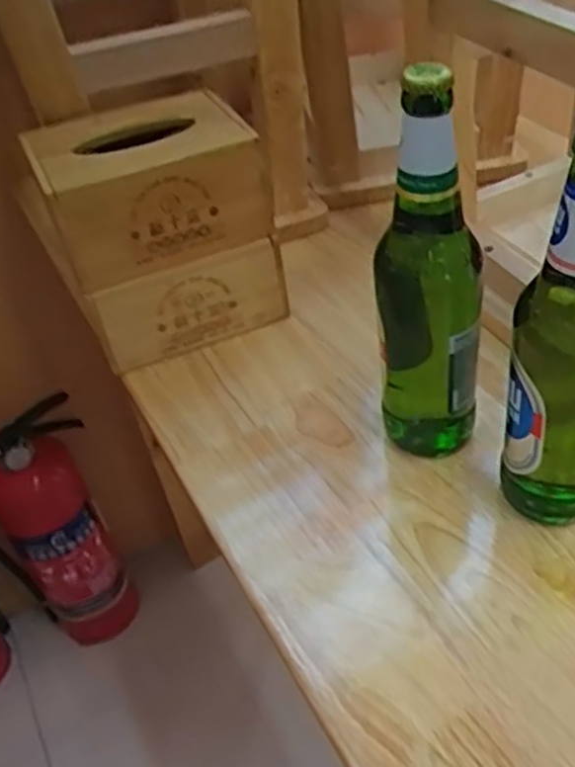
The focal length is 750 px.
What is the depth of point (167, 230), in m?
0.564
